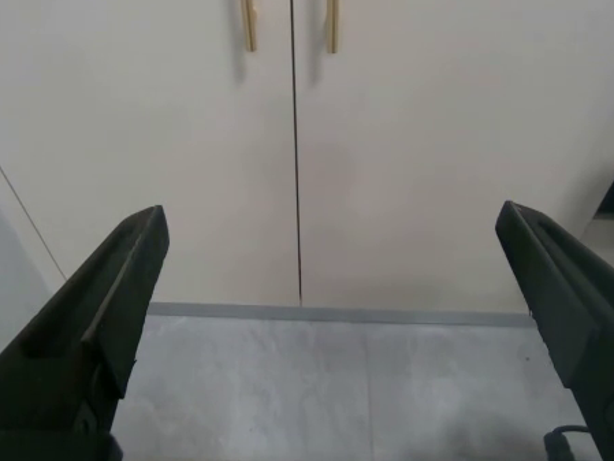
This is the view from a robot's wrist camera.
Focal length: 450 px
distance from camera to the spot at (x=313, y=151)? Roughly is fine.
55 centimeters
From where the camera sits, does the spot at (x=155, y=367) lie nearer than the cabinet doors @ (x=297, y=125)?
no
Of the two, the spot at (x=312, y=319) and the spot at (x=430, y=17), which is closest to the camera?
the spot at (x=430, y=17)
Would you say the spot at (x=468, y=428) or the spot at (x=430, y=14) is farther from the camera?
the spot at (x=468, y=428)
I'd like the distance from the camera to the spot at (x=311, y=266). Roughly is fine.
70 centimeters
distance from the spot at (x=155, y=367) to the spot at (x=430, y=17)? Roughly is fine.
73 centimeters
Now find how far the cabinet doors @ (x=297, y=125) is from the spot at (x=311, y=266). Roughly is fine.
25 centimeters
